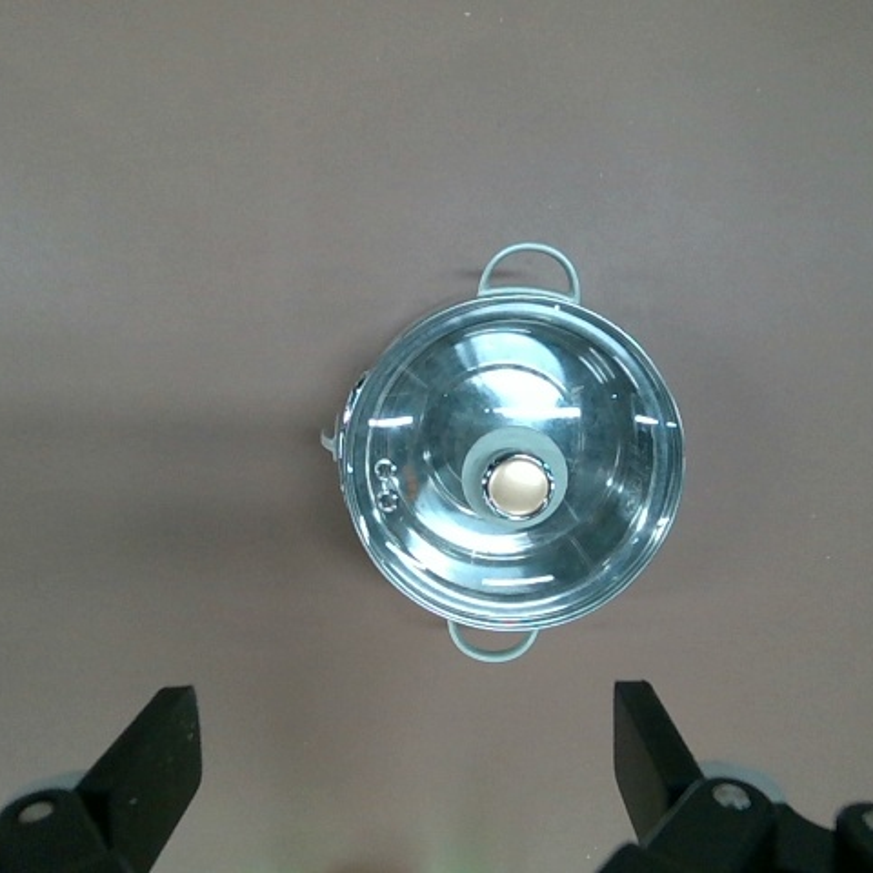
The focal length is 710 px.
In the eye-in-hand camera, how far vertically is the pot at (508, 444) from the gripper's approach line, in cm? No need to be exact. Leave out the unit. Positive means up.
=> 2
Tell me the sideways distance I'd have to cover to line up with the pot. I need it in cm. No need to be exact. Leave out the unit. Positive means right.
=> 5
Given the gripper's current pointing direction, how far ahead of the fingertips is the pot, in cm? No need to be exact. Leave out the unit.
=> 30
